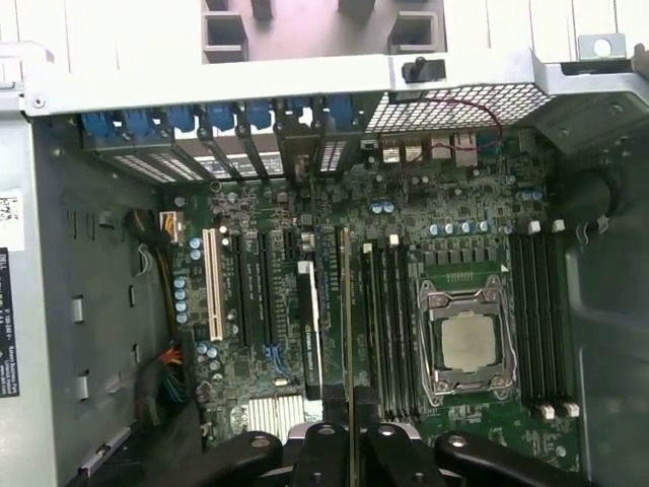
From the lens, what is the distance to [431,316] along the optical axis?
322 millimetres

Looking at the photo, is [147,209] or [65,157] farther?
[147,209]

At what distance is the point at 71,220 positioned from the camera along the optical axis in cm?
19.9

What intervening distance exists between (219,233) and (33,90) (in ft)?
0.54

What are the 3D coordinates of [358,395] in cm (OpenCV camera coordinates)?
(1.3, 5.4, 14.9)

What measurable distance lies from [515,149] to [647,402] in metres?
0.20

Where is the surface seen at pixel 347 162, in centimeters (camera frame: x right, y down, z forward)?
(1.8, -6.3, 29.2)

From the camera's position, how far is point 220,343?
1.051 ft

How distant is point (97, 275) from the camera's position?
0.22 metres

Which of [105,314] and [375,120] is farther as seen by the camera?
[375,120]

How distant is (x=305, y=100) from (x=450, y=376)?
241 mm

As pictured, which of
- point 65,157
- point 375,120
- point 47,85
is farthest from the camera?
point 375,120

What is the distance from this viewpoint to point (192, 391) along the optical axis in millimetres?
302

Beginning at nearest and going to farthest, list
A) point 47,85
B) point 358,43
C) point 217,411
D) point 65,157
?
point 47,85, point 65,157, point 217,411, point 358,43

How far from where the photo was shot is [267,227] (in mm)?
325

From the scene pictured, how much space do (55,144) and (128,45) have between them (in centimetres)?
19.7

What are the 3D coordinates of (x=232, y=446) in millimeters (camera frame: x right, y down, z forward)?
(-23, 51, 104)

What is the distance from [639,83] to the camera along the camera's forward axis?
198 mm

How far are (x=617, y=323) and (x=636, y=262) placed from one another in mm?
49

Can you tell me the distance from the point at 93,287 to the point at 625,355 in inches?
13.71

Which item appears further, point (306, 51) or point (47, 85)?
point (306, 51)

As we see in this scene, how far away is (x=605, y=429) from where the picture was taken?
1.007 ft

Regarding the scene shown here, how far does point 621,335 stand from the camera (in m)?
0.28
